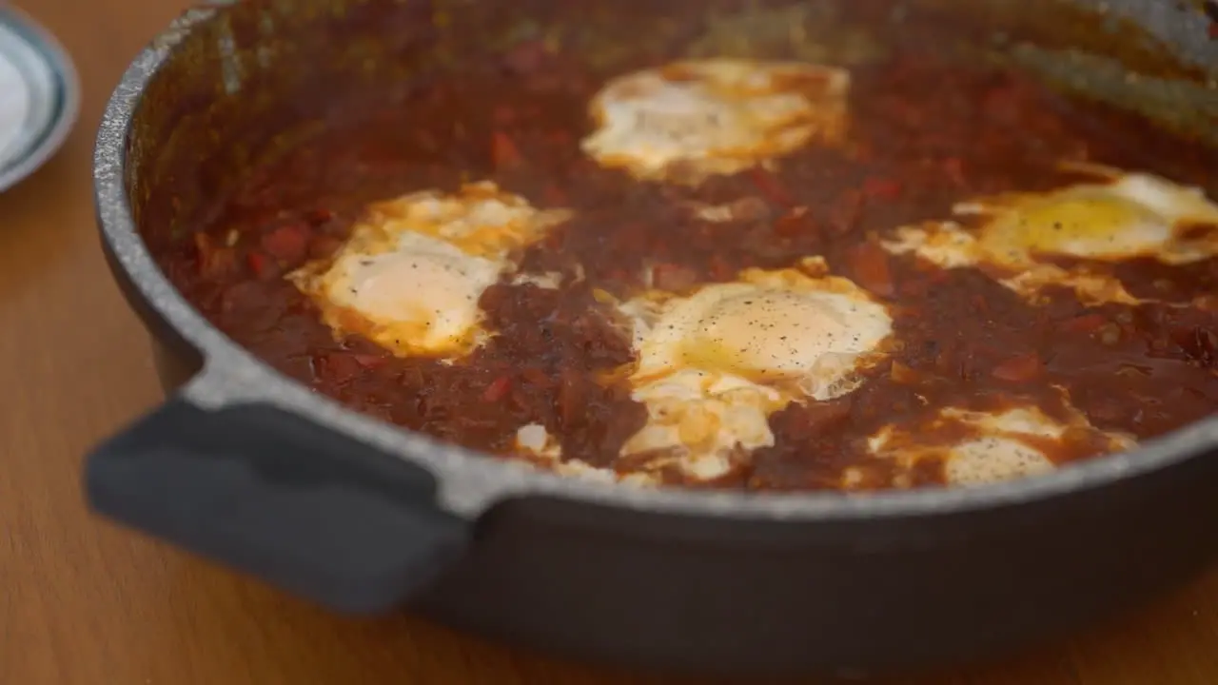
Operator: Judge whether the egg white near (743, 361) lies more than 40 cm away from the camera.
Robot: yes
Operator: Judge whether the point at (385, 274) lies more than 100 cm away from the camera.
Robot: no
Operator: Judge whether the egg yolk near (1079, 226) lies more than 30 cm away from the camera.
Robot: yes
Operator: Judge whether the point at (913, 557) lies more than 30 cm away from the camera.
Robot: yes
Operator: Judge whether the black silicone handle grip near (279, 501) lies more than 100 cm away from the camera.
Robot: no
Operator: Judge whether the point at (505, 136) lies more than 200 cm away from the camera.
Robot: no
